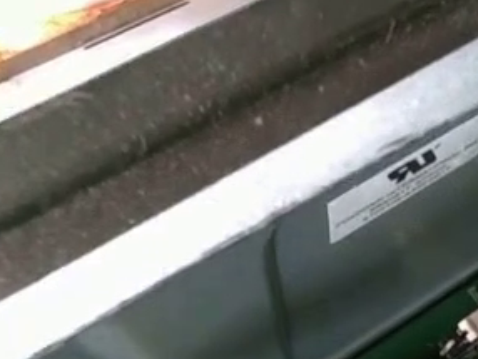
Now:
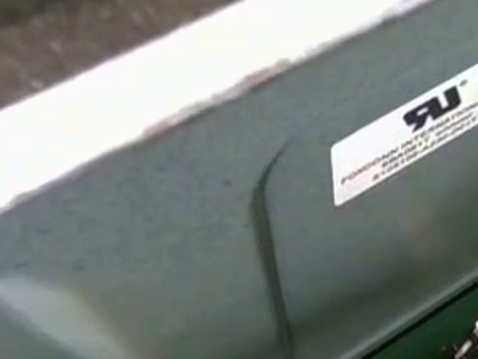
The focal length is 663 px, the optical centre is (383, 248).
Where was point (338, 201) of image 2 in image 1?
[333, 240]
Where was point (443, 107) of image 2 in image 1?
[421, 164]
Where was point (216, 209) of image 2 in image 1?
[235, 258]
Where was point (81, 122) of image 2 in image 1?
[161, 248]
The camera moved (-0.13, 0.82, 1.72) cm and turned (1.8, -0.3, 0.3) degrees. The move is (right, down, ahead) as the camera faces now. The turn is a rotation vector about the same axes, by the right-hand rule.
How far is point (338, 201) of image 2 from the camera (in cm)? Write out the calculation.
Match in image 1: (333, 240)
Lens distortion: small
Without the rotation = (333, 240) rotated by (-1.8, 0.3, -0.3) degrees = (336, 261)
Parallax in y = 261 − 201 = 60 px
Pixels from centre = 261 − 248 = 13 px
Depth = (focal length × move down − pixels from centre × move ahead) / parallax = (663 × 0.82 − 13 × 1.72) / 60 = (543.66 − 22.36) / 60 = 521.3 / 60 = 8.7 cm
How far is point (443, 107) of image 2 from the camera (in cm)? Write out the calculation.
Match in image 1: (421, 164)
Lens distortion: small
Without the rotation = (421, 164) rotated by (-1.8, 0.3, -0.3) degrees = (424, 185)
Parallax in y = 185 − 107 = 78 px
Pixels from centre = 185 − 248 = -63 px
Depth = (focal length × move down − pixels from centre × move ahead) / parallax = (663 × 0.82 − (-63) × 1.72) / 78 = (543.66 − (-108.36)) / 78 = 652.02 / 78 = 8.4 cm
